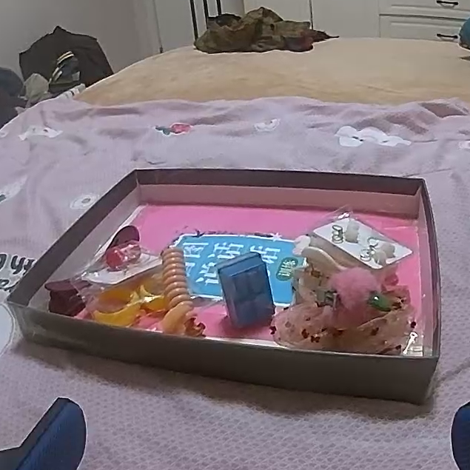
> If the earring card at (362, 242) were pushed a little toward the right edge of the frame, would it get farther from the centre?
Yes
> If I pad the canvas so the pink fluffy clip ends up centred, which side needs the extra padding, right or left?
Right
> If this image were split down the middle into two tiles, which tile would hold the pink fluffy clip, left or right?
Right
